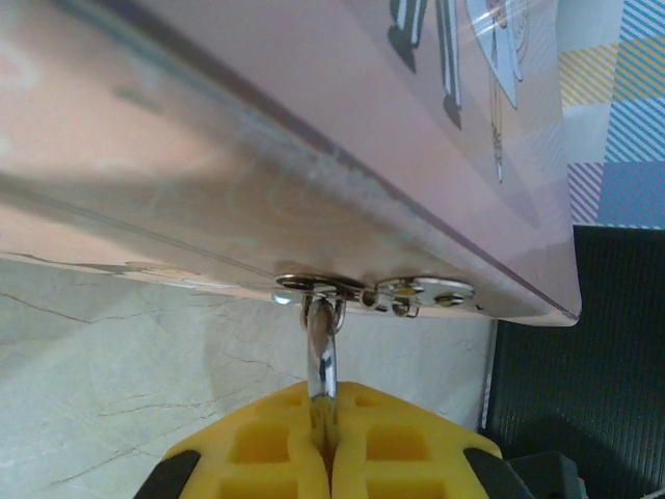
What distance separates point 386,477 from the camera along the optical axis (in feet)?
0.19

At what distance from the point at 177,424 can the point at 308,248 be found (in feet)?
0.42

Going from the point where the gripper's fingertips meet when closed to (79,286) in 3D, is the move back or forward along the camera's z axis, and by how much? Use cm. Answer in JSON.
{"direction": "forward", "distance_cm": 3.1}

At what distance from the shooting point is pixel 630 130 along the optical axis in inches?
22.25

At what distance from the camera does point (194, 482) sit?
5.5 cm

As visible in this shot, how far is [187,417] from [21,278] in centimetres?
8.1

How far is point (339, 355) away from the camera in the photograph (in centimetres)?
23.7

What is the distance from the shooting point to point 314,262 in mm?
66

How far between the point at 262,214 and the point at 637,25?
29.90 inches

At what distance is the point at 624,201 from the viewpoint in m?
0.56

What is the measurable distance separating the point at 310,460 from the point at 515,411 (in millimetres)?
457

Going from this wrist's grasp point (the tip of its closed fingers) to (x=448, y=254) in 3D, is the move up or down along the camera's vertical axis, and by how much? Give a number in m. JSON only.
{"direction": "up", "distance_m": 0.035}

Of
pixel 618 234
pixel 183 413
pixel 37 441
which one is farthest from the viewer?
pixel 618 234

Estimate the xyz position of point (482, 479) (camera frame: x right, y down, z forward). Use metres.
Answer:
(0.021, 0.031, 0.055)

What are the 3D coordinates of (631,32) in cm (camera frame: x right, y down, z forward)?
(43.5, -31.2, 57.8)

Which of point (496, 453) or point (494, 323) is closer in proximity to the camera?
point (496, 453)

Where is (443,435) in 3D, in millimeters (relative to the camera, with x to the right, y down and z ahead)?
(19, 30, 67)

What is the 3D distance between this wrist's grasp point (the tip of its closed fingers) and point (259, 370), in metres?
0.10

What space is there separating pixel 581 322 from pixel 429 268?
1.376 feet

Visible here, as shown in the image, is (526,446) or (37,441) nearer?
(37,441)

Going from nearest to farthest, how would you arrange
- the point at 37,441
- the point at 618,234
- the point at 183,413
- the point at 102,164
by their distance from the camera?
the point at 102,164
the point at 37,441
the point at 183,413
the point at 618,234

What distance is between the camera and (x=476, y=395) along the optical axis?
0.46 m

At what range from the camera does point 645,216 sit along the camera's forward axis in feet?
1.78

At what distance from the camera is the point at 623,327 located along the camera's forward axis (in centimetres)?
38.0

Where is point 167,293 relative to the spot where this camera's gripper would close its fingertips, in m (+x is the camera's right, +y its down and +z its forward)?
(-0.058, -0.020, 0.055)

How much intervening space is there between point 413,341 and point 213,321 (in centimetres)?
18.9

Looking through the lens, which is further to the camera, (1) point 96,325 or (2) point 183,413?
(2) point 183,413
